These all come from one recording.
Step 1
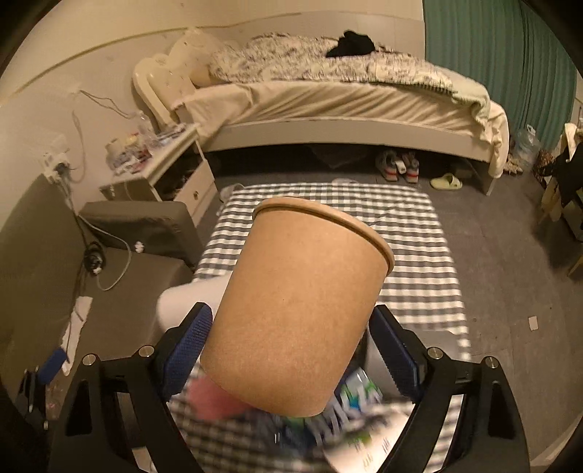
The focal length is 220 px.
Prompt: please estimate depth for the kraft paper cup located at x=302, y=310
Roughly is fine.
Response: 0.08 metres

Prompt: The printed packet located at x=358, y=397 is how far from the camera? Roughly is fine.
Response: 0.15 metres

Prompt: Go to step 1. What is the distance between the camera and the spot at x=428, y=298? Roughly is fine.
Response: 0.25 metres

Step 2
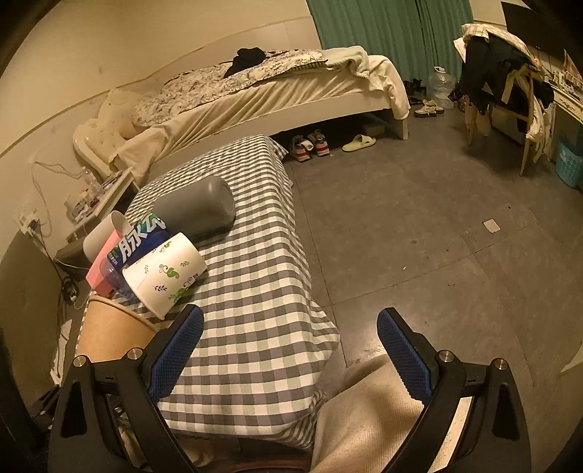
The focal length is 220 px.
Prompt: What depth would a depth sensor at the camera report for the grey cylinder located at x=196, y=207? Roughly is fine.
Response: 0.25 metres

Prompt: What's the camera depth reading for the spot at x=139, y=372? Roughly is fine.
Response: 0.06 metres

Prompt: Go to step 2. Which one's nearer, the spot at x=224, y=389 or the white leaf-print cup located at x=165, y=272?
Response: the spot at x=224, y=389

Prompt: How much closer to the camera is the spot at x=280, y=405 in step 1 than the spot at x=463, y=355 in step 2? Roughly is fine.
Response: 0.39 metres

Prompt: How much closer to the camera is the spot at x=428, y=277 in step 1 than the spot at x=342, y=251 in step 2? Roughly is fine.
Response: 0.58 metres

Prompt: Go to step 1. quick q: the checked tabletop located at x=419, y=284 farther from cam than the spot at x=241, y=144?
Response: no

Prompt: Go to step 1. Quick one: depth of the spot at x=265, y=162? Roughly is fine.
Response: 1.45 metres

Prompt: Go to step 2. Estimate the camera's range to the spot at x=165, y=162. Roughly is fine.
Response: 1.18 metres

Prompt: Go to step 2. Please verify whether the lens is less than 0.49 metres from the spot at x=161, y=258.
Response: yes

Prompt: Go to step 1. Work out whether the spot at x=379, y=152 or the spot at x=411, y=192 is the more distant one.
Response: the spot at x=379, y=152

